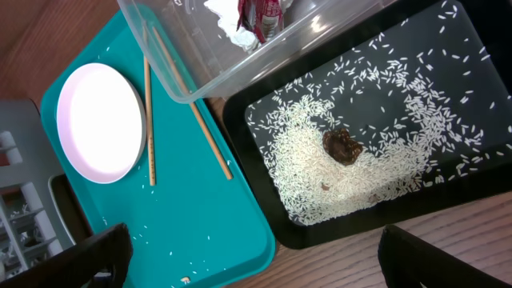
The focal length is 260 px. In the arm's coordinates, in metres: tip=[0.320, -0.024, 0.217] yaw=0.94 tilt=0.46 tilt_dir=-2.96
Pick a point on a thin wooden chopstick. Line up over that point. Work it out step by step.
Thin wooden chopstick: at (206, 133)
Spot straight below the gripper: (319, 152)
Offset right in the image ≈ -0.149 m
Offset up in the image ≈ 0.017 m
Image right, in the arm's axes = (cos(yaw), sin(yaw)) = (cos(0.94), sin(0.94)) = (0.590, 0.808)
Image up, in the arm's axes = (-sin(yaw), cos(yaw)) = (-0.808, 0.590)
Move = offset right × image right + offset up × image up = -0.149 × (0.590, 0.808) + 0.017 × (-0.808, 0.590) = (-0.102, -0.110) m
Target = tip + move = (0.320, -0.024) + (-0.102, -0.110) = (0.218, -0.134) m
Length of the move = √((-0.102)² + (-0.110)²) = 0.150 m
Lined up before moving (within 0.02 m)? 0.150 ≥ 0.02, so no
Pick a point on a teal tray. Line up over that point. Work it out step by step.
Teal tray: at (205, 241)
Spot straight below the gripper: (319, 152)
Offset right in the image ≈ -0.156 m
Offset up in the image ≈ -0.139 m
Image right, in the arm's axes = (cos(yaw), sin(yaw)) = (cos(0.94), sin(0.94)) = (0.590, 0.808)
Image up, in the arm's axes = (-sin(yaw), cos(yaw)) = (-0.808, 0.590)
Move = offset right × image right + offset up × image up = -0.156 × (0.590, 0.808) + (-0.139) × (-0.808, 0.590) = (0.020, -0.208) m
Target = tip + move = (0.320, -0.024) + (0.020, -0.208) = (0.340, -0.232) m
Length of the move = √(0.020² + (-0.208)²) = 0.209 m
Lined up before moving (within 0.02 m)? 0.209 ≥ 0.02, so no
